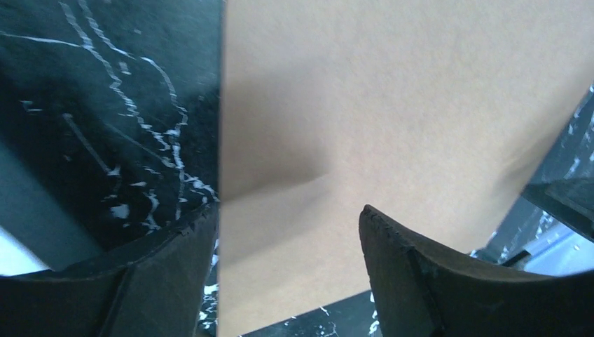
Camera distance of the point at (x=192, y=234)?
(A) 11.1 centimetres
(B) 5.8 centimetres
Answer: (A)
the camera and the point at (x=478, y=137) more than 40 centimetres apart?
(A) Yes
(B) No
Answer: (B)
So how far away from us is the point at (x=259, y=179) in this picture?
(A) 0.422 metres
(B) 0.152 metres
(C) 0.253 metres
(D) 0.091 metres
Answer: (B)
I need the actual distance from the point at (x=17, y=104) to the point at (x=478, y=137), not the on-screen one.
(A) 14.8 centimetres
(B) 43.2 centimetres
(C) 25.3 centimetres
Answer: (C)
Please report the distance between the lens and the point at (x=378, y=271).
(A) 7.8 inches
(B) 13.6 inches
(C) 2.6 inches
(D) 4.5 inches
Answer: (D)
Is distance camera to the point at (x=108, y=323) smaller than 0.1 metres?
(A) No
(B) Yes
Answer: (B)
